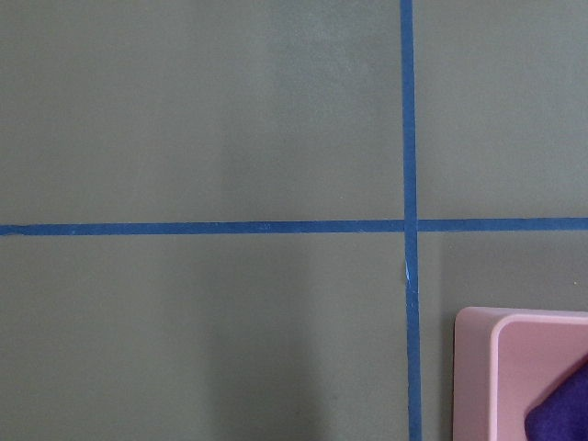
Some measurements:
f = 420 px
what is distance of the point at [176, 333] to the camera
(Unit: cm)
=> approximately 35.5 cm
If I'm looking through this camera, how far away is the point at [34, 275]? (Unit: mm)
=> approximately 369 mm
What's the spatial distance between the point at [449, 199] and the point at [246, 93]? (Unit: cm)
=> approximately 19.2 cm
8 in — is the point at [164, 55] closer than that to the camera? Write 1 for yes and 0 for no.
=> 0
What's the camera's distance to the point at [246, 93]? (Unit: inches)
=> approximately 14.3 in
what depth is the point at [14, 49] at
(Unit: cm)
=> approximately 38.5 cm
